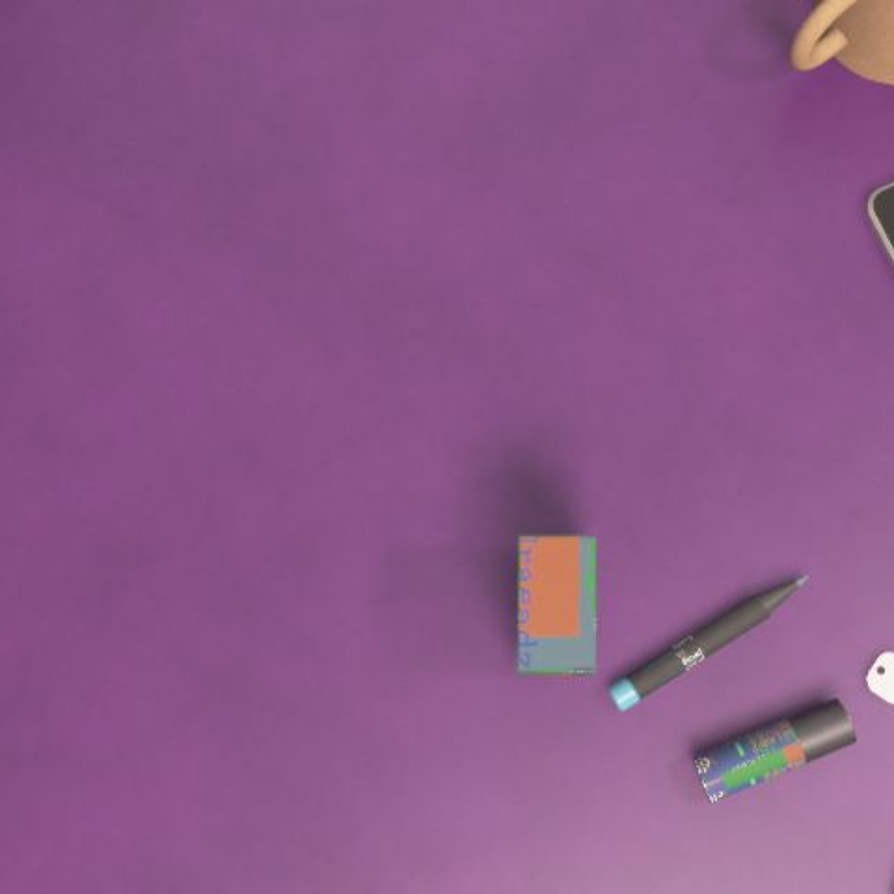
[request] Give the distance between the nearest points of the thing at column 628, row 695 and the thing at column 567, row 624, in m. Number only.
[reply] 0.009
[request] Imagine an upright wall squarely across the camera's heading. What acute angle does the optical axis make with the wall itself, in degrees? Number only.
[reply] 11
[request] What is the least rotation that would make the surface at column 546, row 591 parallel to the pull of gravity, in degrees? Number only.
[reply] 90
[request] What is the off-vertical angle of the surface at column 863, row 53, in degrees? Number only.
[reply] 2
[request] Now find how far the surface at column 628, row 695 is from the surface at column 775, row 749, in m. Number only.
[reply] 0.068
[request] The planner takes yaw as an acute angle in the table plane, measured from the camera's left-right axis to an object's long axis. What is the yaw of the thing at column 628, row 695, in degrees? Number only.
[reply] 31
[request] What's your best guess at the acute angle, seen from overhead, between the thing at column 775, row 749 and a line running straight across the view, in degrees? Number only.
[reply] 21
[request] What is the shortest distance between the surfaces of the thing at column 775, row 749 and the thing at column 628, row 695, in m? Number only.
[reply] 0.034
